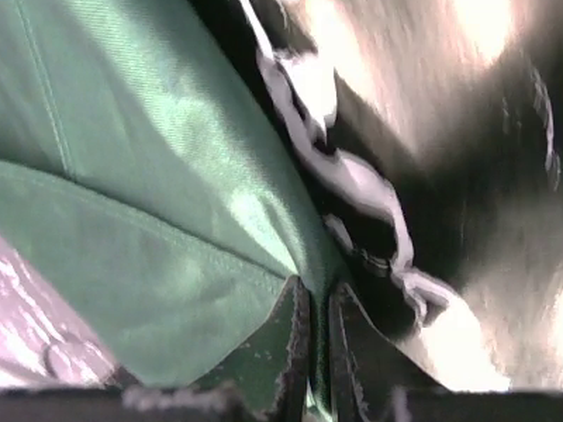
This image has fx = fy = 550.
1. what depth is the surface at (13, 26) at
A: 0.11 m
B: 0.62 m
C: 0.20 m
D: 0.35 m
C
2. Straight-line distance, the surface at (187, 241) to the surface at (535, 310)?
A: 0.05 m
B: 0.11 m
B
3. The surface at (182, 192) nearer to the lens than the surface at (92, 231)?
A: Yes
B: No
A
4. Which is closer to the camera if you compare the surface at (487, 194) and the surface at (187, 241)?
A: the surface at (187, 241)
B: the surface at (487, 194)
B
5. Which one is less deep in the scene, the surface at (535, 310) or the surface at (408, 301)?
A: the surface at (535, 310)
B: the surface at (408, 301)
A
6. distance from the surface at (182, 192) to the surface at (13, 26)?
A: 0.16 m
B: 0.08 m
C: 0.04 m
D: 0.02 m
B
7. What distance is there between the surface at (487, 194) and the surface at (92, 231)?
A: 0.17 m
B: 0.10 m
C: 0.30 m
A
